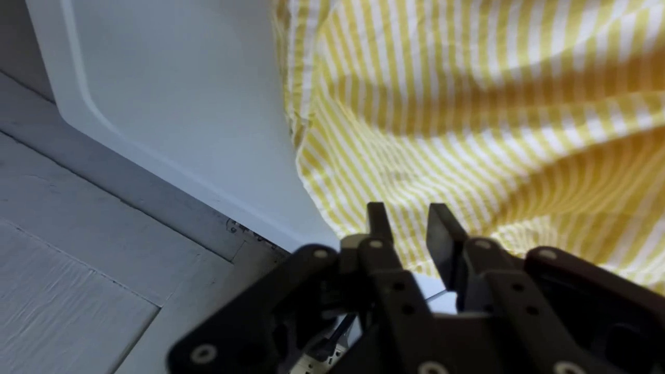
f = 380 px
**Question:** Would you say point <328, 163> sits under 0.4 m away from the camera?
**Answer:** Yes

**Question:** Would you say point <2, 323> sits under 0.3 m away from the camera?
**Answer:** No

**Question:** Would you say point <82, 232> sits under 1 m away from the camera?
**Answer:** Yes

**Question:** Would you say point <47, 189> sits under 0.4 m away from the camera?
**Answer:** No

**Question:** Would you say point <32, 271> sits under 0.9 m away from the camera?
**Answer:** Yes

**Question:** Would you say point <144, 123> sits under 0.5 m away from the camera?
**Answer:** Yes

